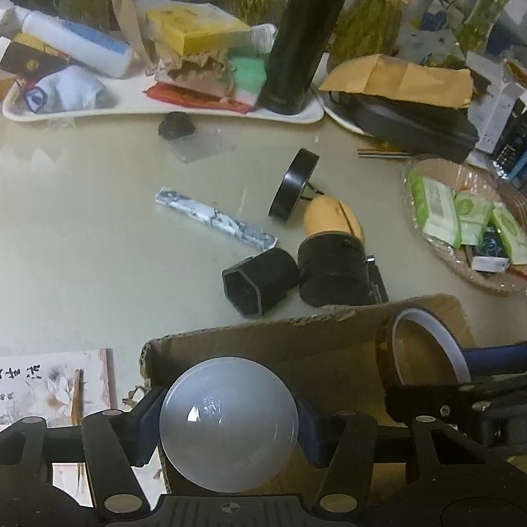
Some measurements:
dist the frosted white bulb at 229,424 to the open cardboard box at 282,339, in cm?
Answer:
approximately 11 centimetres
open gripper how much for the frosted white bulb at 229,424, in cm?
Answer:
approximately 5 centimetres
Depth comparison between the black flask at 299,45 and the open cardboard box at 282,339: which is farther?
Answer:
the black flask
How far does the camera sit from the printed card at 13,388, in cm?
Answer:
approximately 22 centimetres
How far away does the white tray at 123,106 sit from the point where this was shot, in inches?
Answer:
approximately 15 inches
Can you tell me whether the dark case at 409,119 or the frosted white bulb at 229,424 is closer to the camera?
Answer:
the frosted white bulb
